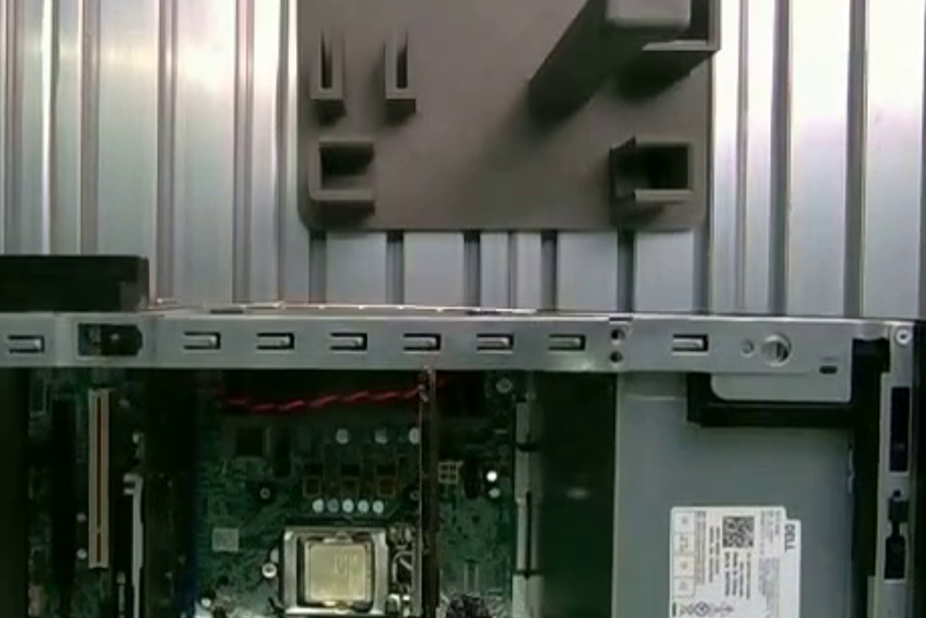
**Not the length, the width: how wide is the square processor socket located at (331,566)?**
Approx. 2.0 in.

